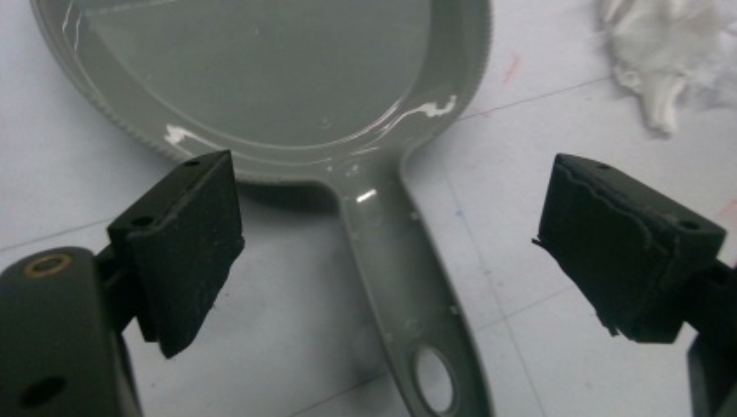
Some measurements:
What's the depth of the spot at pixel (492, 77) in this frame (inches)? about 7.3 inches
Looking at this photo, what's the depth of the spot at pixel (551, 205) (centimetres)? about 9.3 centimetres
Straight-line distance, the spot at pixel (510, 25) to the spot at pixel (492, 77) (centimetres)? about 3.5 centimetres
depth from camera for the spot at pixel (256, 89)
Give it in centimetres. about 16.0 centimetres
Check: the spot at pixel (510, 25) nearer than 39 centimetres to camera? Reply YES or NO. YES
